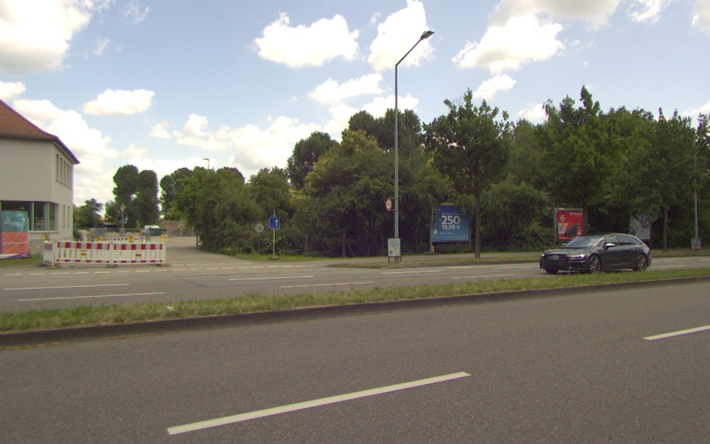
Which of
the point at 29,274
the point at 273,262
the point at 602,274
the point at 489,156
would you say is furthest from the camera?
the point at 489,156

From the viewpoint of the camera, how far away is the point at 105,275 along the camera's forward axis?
14.9m

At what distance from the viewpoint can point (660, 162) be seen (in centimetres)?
3604

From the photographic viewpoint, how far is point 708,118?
137 feet

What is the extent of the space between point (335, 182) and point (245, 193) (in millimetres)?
8110

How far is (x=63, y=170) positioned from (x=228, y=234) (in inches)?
760

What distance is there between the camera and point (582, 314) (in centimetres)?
785

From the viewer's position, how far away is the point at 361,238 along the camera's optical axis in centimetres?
3340

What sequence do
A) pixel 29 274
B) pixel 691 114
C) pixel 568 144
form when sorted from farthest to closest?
pixel 691 114 → pixel 568 144 → pixel 29 274

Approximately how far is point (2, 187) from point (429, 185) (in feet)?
101

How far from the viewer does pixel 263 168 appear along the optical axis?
43.6 m

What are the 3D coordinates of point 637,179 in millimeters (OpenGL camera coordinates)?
(21667, 3160, -36959)

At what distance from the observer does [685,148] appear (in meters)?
37.0

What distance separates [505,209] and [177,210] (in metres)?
31.8

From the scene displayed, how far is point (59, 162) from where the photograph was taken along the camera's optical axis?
39.6 metres

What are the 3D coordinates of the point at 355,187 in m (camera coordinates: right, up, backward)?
(0.02, 2.14, -30.85)

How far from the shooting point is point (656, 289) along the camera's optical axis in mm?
10859

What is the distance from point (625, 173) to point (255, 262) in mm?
30675

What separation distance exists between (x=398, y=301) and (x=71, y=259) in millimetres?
19912

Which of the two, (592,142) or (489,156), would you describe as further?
(592,142)

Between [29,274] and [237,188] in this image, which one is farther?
[237,188]

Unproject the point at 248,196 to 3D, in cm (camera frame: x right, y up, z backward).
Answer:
(-822, 188, -3637)

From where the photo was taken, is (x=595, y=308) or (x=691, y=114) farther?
(x=691, y=114)
